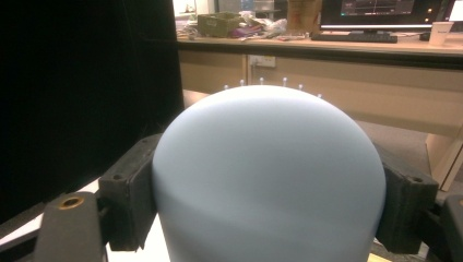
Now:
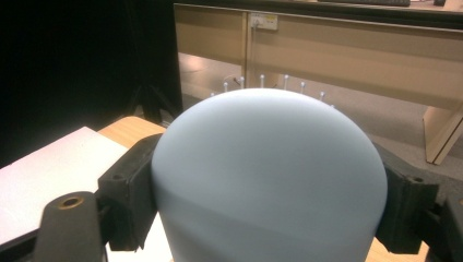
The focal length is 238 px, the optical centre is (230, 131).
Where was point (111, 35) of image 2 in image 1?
[121, 79]
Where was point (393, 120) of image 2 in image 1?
[396, 146]
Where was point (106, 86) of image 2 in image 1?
[115, 127]
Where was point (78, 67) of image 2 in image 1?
[89, 110]
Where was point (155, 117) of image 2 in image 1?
hidden
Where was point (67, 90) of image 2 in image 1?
[78, 132]
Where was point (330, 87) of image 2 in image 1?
hidden
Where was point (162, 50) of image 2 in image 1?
[167, 91]
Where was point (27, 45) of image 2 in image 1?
[45, 94]
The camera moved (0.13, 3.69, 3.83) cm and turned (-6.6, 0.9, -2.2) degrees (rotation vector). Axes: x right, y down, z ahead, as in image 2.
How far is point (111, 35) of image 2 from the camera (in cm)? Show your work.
Match in image 1: (121, 79)
Lens distortion: small
Corrected for the turn = (121, 79) rotated by (6.6, -0.9, 2.2) degrees = (115, 44)
Disparity in y = 44 - 35 = 9 px, too small to triangulate
Depth: about 117.0 cm
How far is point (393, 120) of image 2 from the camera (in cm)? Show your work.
Match in image 1: (396, 146)
Lens distortion: small
Corrected for the turn = (396, 146) rotated by (6.6, -0.9, 2.2) degrees = (390, 125)
Disparity in y = 125 - 120 = 5 px, too small to triangulate
Depth: about 174.0 cm
